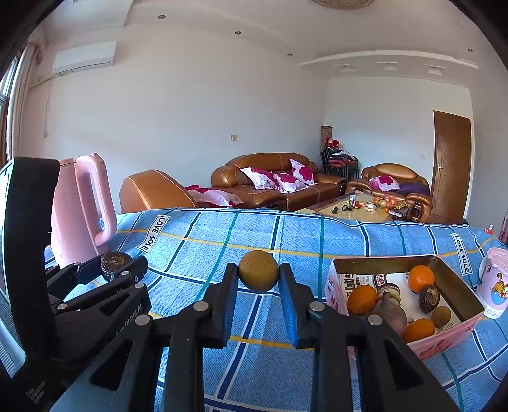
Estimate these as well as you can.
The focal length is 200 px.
**Question:** Ignore everything else; how wide is the round yellow-brown fruit at <258, 269>?
**Answer:** approximately 2.4 cm

**Question:** Work out how far the round yellow-brown fruit at <258, 269> is from the camera's viewpoint.
**Answer:** approximately 11.1 cm

